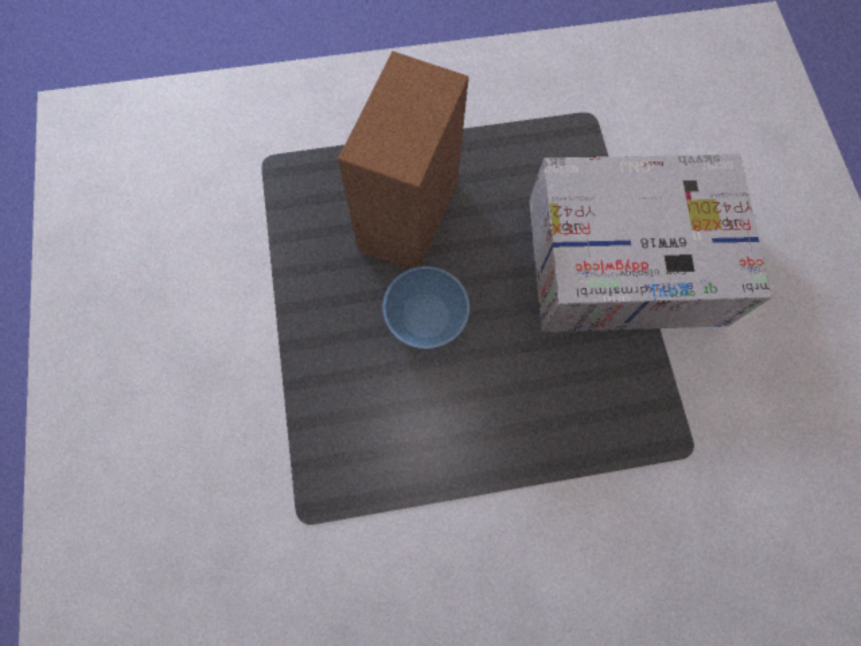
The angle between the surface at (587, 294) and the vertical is 90°.
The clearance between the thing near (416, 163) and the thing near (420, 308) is 0.7 cm.
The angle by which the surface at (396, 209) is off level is 90°.
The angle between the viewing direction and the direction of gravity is 18°.
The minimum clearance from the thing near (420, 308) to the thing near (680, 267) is 7.4 cm.
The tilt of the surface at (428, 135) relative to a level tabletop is 0°.
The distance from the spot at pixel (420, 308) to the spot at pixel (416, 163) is 17.7 cm.
